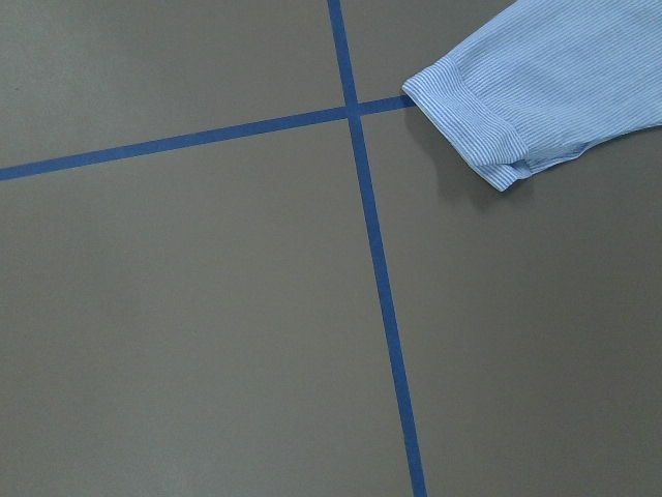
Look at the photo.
Looking through the camera, the point at column 472, row 30 is about 376 mm away.
The range from the camera to the point at column 84, row 403 is 375 mm.
The point at column 483, row 117 and the point at column 472, row 30 sit about 75 mm from each other.
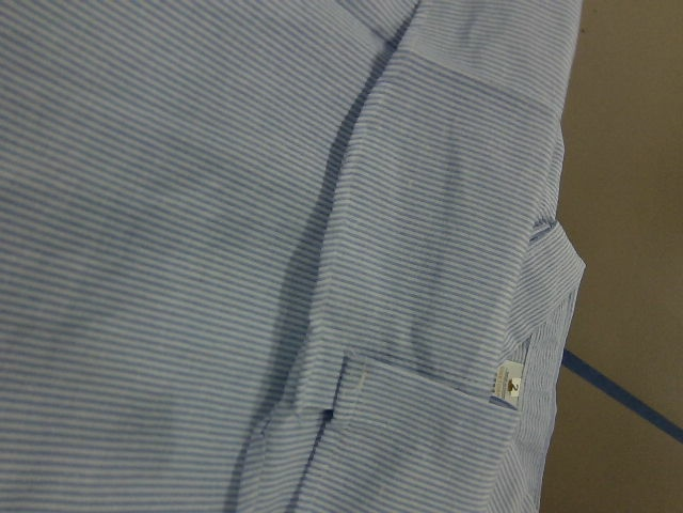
Looking through the camera, the point at column 14, row 275 is about 132 mm away.
The range from the camera to the point at column 324, row 63 is 188 mm.
The point at column 483, row 264 and the point at column 14, row 275 sit about 166 mm from each other.
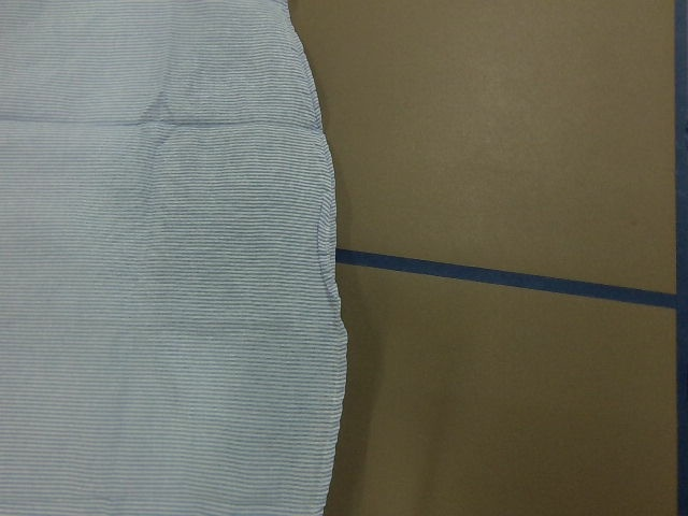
Looking through the camera, the point at column 230, row 49 is about 382 mm away.
The range from the camera to the point at column 63, row 423 is 307 mm.
The point at column 63, row 423 and the point at column 555, row 54 sit about 425 mm from each other.
